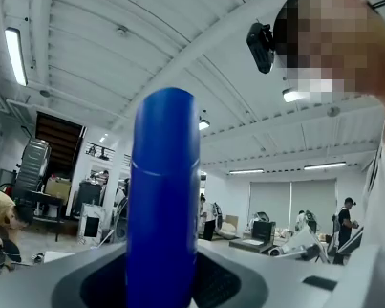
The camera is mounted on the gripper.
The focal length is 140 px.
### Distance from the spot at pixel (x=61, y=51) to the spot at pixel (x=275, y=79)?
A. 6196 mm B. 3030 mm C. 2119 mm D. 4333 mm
B

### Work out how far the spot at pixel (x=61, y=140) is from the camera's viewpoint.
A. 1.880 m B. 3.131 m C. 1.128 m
B

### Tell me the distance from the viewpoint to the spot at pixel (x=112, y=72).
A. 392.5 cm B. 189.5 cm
B

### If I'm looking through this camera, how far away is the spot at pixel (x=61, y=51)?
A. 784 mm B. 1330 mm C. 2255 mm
B

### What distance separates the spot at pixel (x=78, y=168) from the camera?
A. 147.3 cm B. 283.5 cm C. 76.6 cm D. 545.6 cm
B

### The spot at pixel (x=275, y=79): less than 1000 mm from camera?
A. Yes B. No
B

